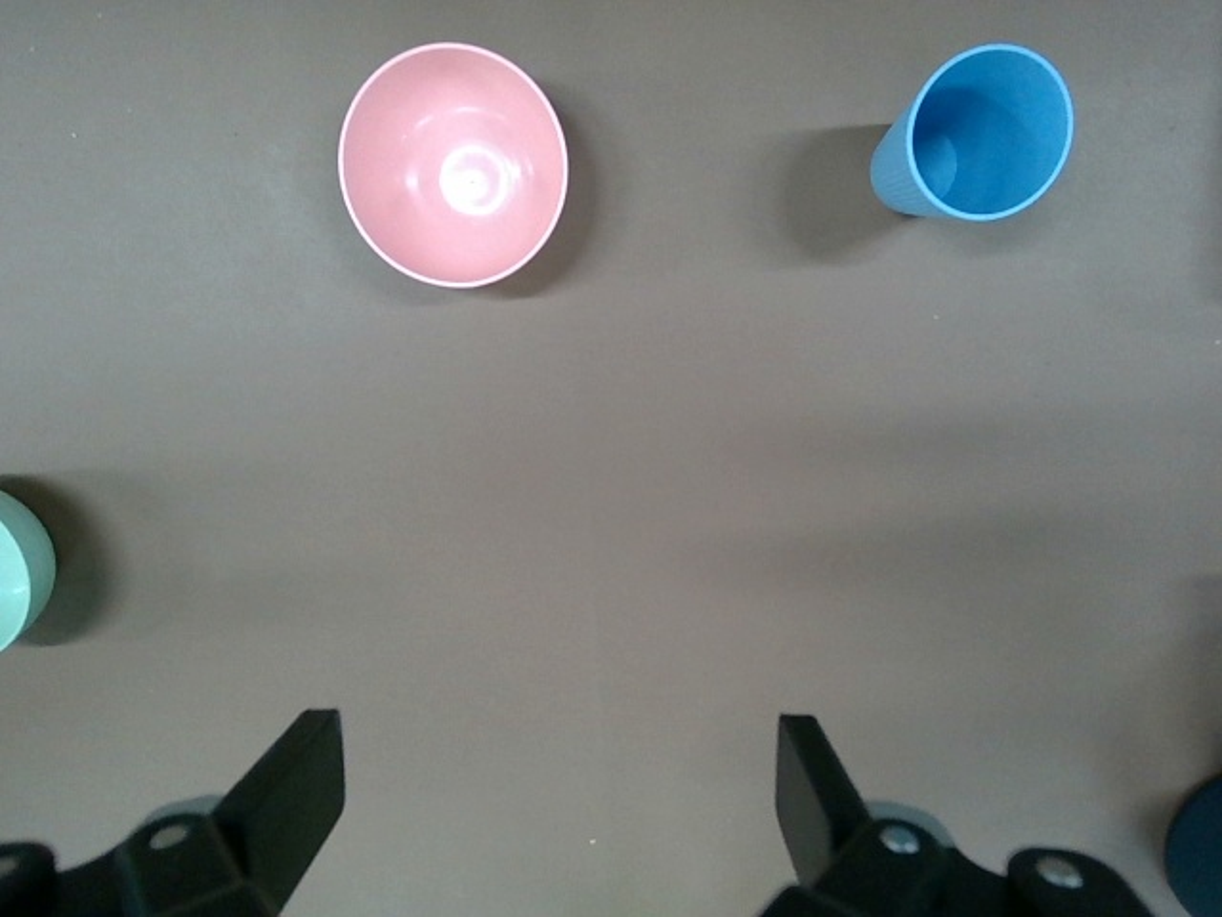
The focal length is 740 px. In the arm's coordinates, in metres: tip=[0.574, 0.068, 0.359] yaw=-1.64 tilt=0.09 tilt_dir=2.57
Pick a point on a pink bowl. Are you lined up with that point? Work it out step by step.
Pink bowl: pixel (451, 138)
Where the gripper would land: (617, 447)
Error right in the picture ~ -0.102 m
Error up in the picture ~ 0.202 m
Picture right, in the arm's axes = (cos(yaw), sin(yaw)) = (cos(-1.64), sin(-1.64)) = (-0.069, -0.998)
Picture up, in the arm's axes = (-sin(yaw), cos(yaw)) = (0.998, -0.069)
Move = error right * picture right + error up * picture up = -0.102 * (-0.069, -0.998) + 0.202 * (0.998, -0.069) = (0.209, 0.088) m
Target = tip + move = (0.574, 0.068) + (0.209, 0.088) = (0.783, 0.156) m
Distance to move = sqrt(0.209**2 + 0.088**2) = 0.227 m
Lined up (within 0.02 m)? 0.227 >= 0.02, so no
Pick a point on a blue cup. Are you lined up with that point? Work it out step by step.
Blue cup: pixel (978, 148)
Where the gripper would land: (617, 447)
Error right in the picture ~ 0.221 m
Error up in the picture ~ 0.189 m
Picture right, in the arm's axes = (cos(yaw), sin(yaw)) = (cos(-1.64), sin(-1.64)) = (-0.069, -0.998)
Picture up, in the arm's axes = (-sin(yaw), cos(yaw)) = (0.998, -0.069)
Move = error right * picture right + error up * picture up = 0.221 * (-0.069, -0.998) + 0.189 * (0.998, -0.069) = (0.173, -0.234) m
Target = tip + move = (0.574, 0.068) + (0.173, -0.234) = (0.747, -0.166) m
Distance to move = sqrt(0.173**2 + (-0.234)**2) = 0.291 m
Lined up (within 0.02 m)? 0.291 >= 0.02, so no
